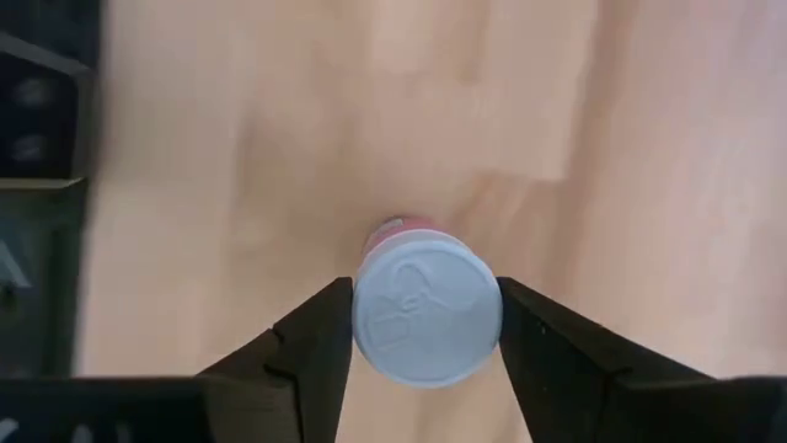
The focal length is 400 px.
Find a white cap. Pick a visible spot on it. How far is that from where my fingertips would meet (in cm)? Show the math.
Where the fingertips would meet: at (429, 293), depth ≈ 10.9 cm
White cap: at (427, 302), depth ≈ 9.1 cm
Ahead = object depth - fingertip depth = 9.1 - 10.9 = -1.8 cm
Right of the fingertips ≈ -0.2 cm
Down from the fingertips ≈ -0.1 cm
Distance = √(ahead² + right² + down²) = √((-1.8)² + (-0.2)² + (-0.1)²) = 1.8 cm
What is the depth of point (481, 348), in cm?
9.3
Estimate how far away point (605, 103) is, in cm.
16.7
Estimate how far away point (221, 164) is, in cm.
16.1
